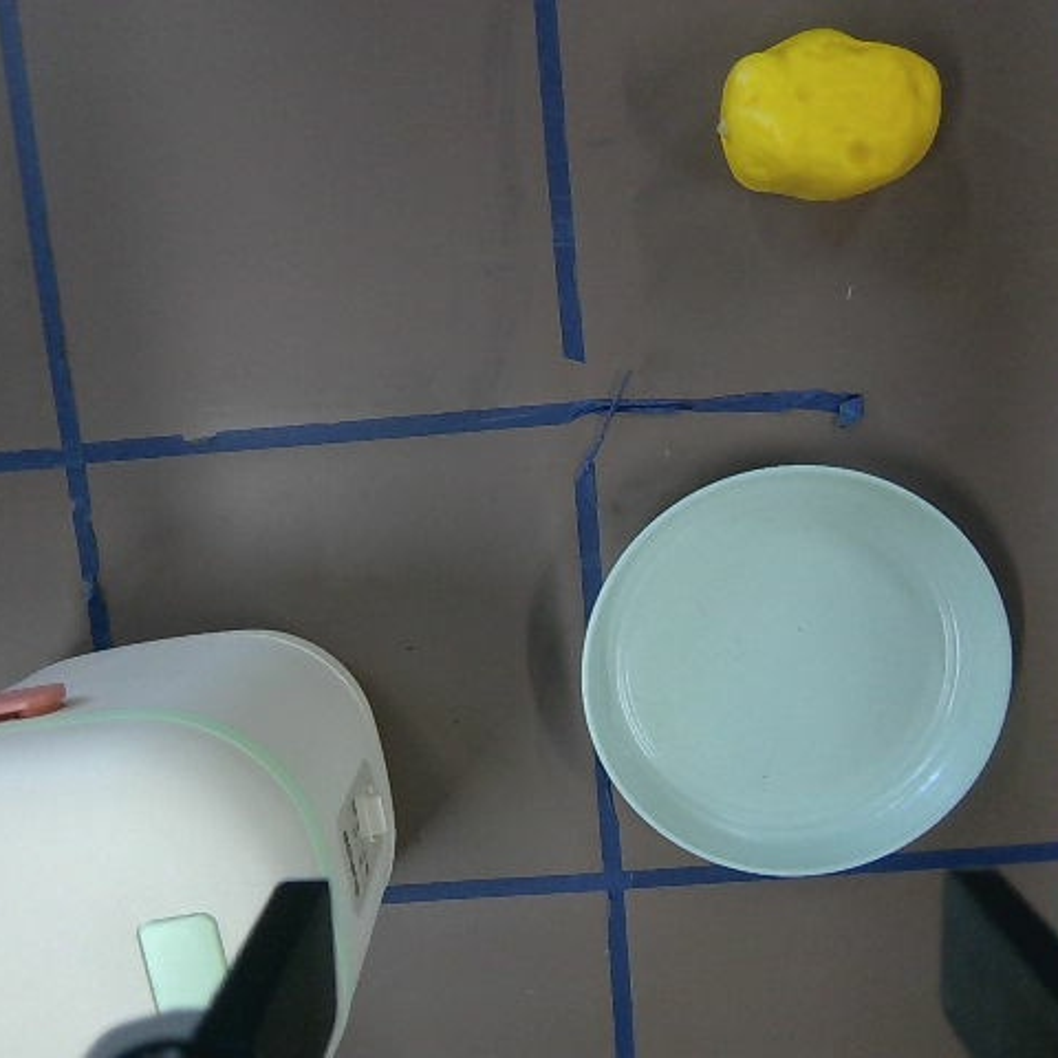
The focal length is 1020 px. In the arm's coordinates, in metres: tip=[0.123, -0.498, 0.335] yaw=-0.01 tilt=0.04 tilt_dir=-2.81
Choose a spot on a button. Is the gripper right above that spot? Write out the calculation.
Button: at (186, 964)
Spot straight below the gripper: (612, 581)
Offset right in the image ≈ -0.141 m
Offset up in the image ≈ -0.098 m
Image right, in the arm's axes = (cos(yaw), sin(yaw)) = (cos(-0.01), sin(-0.01)) = (1.000, -0.010)
Image up, in the arm's axes = (-sin(yaw), cos(yaw)) = (0.010, 1.000)
Move = offset right × image right + offset up × image up = -0.141 × (1.000, -0.010) + (-0.098) × (0.010, 1.000) = (-0.142, -0.097) m
New position = tip + move = (0.123, -0.498) + (-0.142, -0.097) = (-0.019, -0.595) m
Distance to move = √((-0.142)² + (-0.097)²) = 0.172 m
Lined up (within 0.02 m)? 0.172 ≥ 0.02, so no
